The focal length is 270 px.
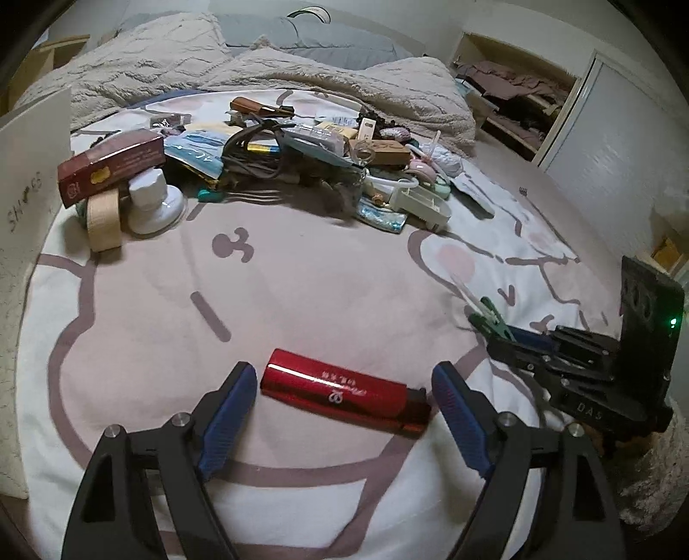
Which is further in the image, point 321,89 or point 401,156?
point 321,89

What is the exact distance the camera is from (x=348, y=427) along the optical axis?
0.109m

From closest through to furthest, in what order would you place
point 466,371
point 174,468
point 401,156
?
point 174,468 → point 466,371 → point 401,156

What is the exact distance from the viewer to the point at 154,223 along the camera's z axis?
149 mm

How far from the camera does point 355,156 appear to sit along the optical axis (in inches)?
9.45

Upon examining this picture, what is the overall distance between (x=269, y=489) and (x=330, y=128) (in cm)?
36.3

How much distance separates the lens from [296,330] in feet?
0.448

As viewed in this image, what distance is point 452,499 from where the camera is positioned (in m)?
0.088

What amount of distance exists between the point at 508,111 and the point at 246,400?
65.42 inches

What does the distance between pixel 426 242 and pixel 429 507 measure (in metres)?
0.201

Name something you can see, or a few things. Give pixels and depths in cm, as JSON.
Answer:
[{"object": "red lighter", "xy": [345, 394], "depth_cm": 11.1}, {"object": "bedsheet", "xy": [302, 276], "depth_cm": 16.1}]

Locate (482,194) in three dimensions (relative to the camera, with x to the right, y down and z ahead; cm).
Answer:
(22.6, -16.1, 35.9)

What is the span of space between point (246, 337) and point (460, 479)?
0.422 ft

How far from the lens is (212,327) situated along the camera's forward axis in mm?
125

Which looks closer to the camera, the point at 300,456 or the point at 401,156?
the point at 300,456

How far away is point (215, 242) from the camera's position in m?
0.163

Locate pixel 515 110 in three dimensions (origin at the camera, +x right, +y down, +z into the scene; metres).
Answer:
(0.933, -0.996, 0.927)

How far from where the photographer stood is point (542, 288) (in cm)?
23.0
